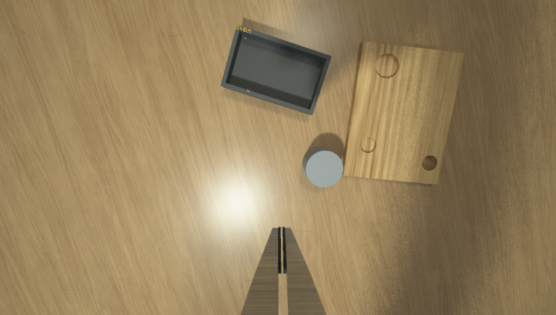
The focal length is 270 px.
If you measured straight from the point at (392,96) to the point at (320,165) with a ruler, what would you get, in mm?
112 mm.

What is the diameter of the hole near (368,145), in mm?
18 mm.

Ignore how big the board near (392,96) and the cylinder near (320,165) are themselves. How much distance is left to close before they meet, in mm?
8 mm.

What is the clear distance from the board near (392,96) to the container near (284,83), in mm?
34 mm.

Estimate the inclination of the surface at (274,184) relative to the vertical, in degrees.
90°.

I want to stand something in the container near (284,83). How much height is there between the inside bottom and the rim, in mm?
22 mm.

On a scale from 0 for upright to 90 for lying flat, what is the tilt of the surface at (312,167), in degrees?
90°.

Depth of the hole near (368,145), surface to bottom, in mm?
4 mm.

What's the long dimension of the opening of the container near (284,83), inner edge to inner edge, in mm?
93 mm.

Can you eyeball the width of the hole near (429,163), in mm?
18 mm.

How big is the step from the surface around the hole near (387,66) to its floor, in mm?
6 mm.

